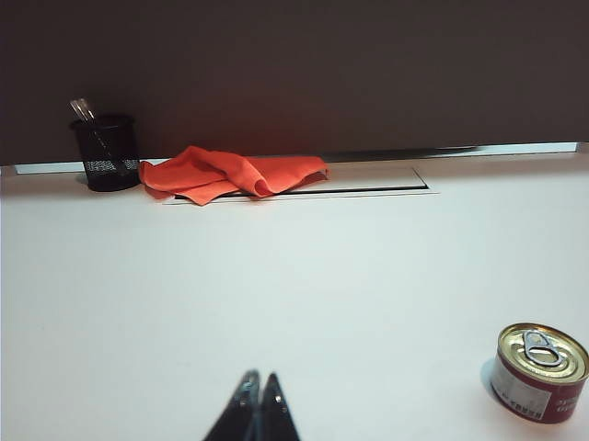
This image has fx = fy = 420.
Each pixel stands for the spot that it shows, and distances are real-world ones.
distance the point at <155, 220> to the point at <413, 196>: 358 millimeters
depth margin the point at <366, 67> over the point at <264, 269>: 211 millimeters
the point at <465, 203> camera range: 567 millimeters
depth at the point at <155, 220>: 558 millimeters
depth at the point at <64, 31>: 618 millimeters
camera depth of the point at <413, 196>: 595 millimeters
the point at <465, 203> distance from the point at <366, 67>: 261 millimeters
